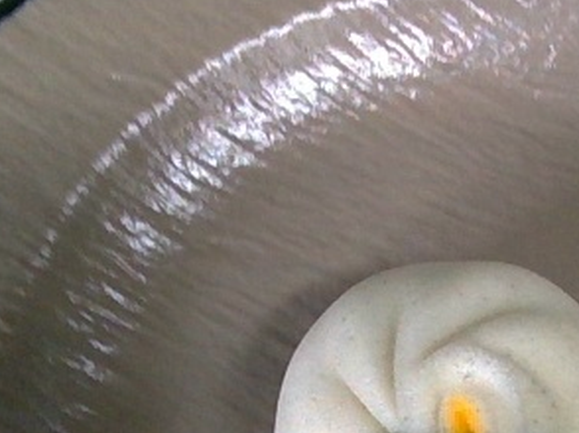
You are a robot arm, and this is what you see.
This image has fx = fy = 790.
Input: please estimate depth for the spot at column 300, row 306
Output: 13.6 cm
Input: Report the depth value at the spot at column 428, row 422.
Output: 8.9 cm
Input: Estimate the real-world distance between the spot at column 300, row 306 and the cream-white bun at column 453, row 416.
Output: 5.2 cm
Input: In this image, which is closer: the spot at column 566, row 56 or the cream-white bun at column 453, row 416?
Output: the cream-white bun at column 453, row 416
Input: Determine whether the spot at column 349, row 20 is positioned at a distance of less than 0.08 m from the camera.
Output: no
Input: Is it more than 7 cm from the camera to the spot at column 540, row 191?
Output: yes
